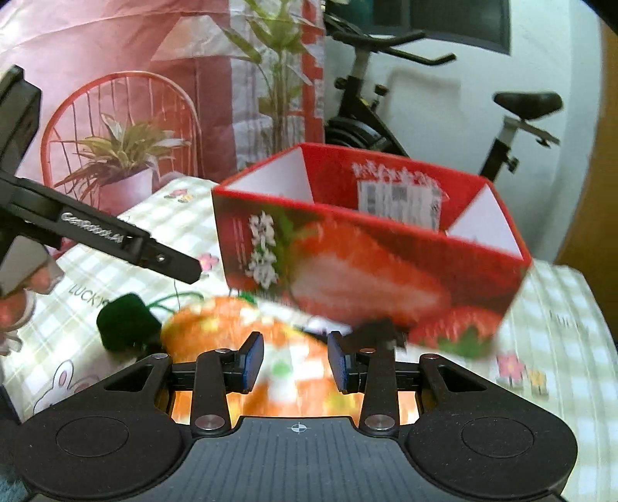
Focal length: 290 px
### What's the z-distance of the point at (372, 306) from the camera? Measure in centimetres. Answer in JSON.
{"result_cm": 27.0}

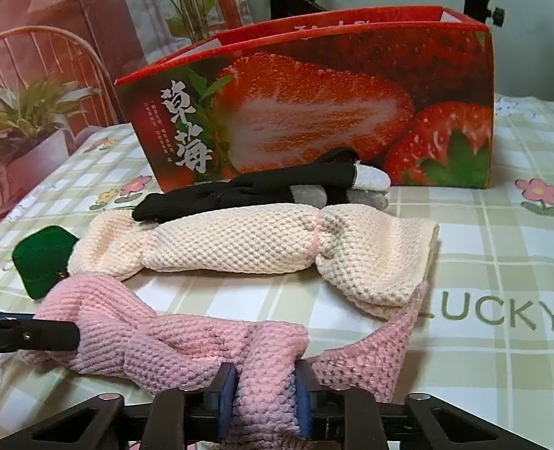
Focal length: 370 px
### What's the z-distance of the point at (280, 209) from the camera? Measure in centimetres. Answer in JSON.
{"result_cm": 23.0}

